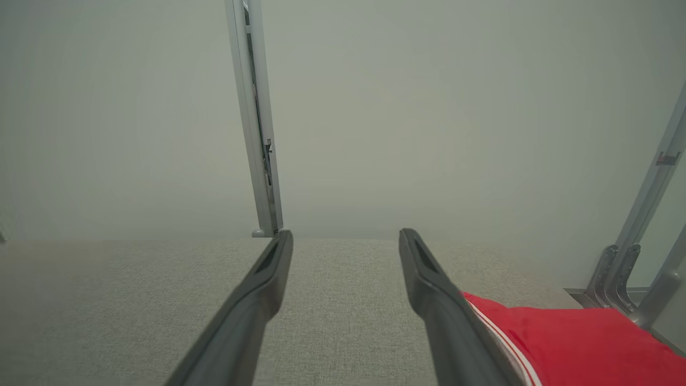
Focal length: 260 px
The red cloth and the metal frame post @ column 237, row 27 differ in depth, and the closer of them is the red cloth.
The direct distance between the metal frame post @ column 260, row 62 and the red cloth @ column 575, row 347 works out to 74.1 centimeters.
